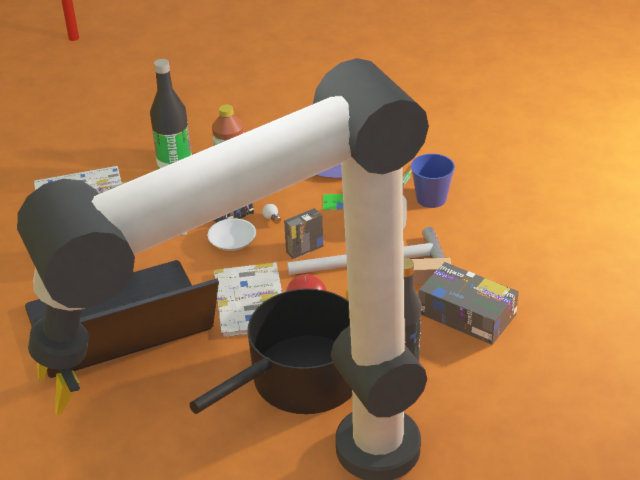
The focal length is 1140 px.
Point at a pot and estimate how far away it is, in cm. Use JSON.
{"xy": [293, 342], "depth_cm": 208.8}
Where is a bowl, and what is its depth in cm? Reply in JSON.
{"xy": [231, 234], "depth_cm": 234.0}
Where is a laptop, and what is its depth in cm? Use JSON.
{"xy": [144, 315], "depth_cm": 195.8}
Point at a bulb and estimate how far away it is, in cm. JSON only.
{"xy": [271, 213], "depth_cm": 235.7}
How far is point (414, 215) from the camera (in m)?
2.378
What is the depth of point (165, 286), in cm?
220.7
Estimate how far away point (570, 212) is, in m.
2.371
